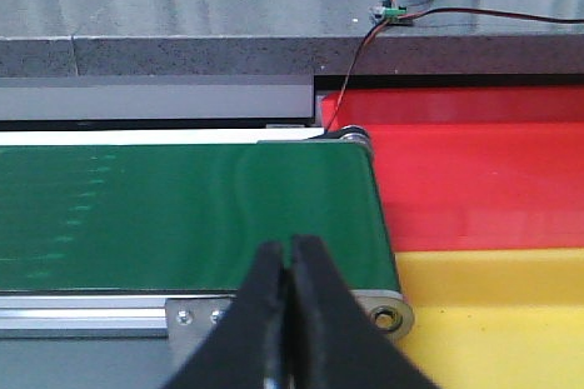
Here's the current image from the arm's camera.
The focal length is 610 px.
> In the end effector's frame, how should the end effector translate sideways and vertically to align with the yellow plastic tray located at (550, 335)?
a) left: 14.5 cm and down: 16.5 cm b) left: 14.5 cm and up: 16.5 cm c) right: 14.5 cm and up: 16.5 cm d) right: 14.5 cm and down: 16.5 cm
d
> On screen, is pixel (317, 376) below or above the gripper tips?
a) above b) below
b
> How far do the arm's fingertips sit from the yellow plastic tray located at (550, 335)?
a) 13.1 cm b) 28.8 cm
b
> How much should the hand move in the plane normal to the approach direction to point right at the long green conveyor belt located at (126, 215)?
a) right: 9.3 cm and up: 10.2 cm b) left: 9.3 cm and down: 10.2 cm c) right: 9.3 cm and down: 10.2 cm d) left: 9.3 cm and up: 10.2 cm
b
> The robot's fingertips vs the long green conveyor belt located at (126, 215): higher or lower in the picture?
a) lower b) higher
a
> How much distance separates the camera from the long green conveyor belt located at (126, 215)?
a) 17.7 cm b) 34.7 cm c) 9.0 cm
b
